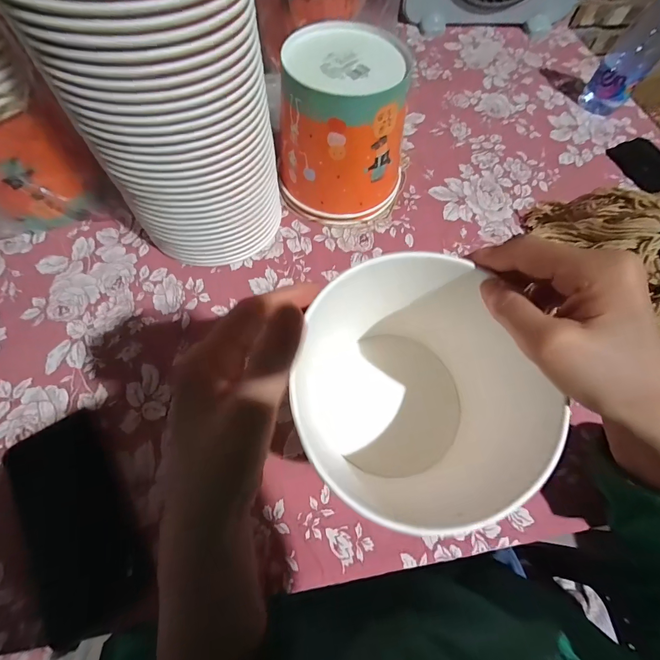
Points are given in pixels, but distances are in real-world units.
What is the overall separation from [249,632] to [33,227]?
478mm

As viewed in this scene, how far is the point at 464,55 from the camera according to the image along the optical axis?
0.624 meters

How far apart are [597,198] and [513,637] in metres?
0.425

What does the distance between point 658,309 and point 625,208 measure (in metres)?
0.118

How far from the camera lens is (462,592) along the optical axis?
32.3 cm

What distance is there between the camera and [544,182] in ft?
1.564

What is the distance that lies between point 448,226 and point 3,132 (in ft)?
1.559

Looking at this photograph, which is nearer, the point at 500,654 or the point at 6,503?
the point at 500,654

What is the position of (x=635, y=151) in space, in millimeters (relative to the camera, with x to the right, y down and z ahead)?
(435, -254, 484)

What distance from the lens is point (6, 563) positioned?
0.269 m

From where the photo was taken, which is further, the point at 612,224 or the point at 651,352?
the point at 612,224

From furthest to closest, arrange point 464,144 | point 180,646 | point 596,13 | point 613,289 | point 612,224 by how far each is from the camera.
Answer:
point 596,13, point 464,144, point 612,224, point 180,646, point 613,289

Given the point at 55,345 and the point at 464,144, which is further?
the point at 464,144

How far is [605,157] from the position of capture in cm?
50.4

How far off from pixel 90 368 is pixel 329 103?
357 mm

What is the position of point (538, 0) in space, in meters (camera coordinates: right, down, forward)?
(0.389, -0.614, 0.634)

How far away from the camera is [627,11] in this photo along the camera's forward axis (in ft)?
2.884

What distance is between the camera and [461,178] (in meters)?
0.479

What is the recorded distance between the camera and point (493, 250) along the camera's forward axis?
0.214 metres

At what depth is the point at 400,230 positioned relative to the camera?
0.432 m

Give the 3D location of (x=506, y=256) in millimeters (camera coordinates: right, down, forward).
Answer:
(107, -44, 206)

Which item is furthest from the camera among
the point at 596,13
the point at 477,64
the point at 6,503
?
the point at 596,13

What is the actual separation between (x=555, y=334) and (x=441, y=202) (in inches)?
13.03
